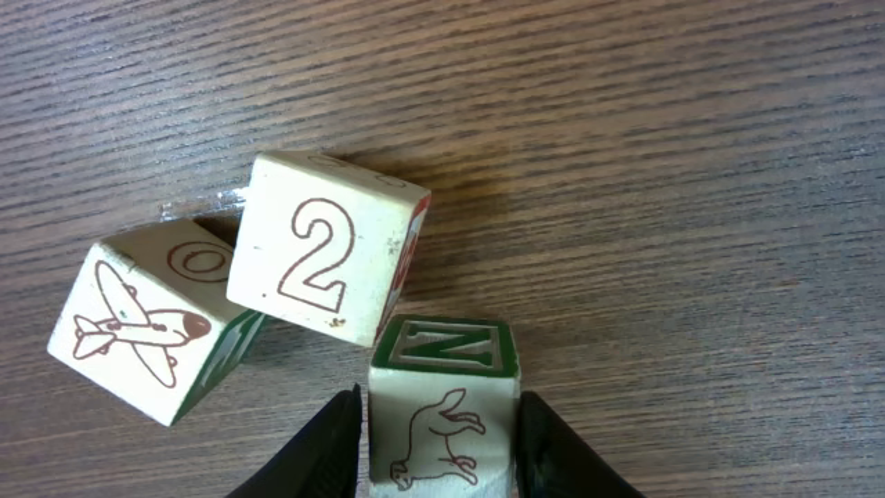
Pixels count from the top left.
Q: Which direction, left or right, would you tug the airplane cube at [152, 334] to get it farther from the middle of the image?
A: Left
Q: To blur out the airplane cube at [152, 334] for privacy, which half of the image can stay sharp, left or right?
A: Right
